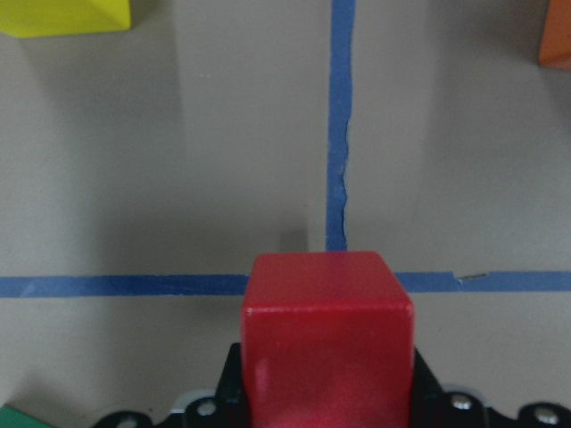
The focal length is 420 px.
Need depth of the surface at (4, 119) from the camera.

The surface at (4, 119) lies at roughly 6.8 in from the camera.

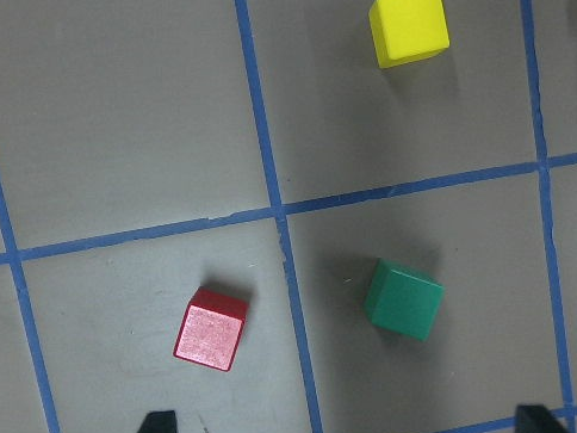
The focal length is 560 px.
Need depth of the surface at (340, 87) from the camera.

The surface at (340, 87) lies at roughly 18.8 in from the camera.

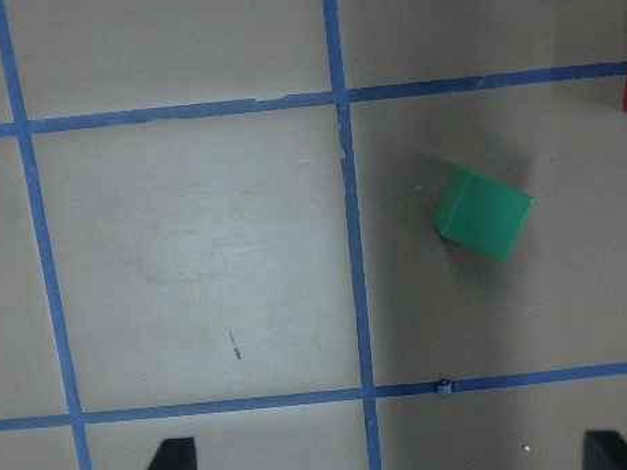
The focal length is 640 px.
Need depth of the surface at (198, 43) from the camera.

The surface at (198, 43) lies at roughly 18.1 in from the camera.

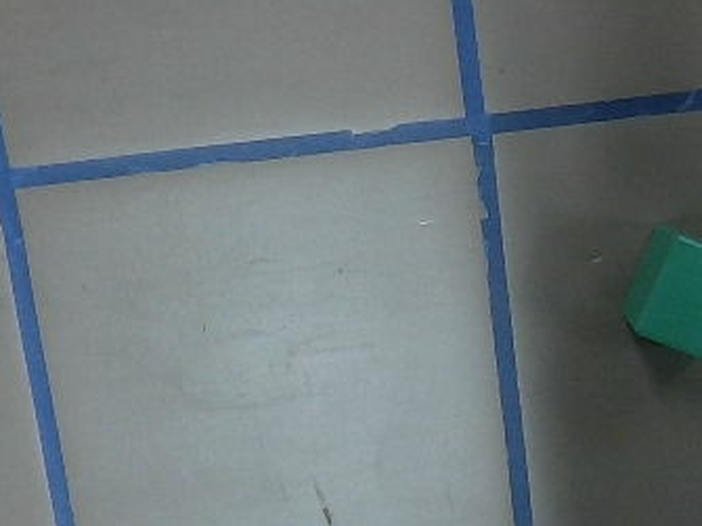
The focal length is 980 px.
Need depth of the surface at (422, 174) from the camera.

The surface at (422, 174) lies at roughly 19.0 in from the camera.

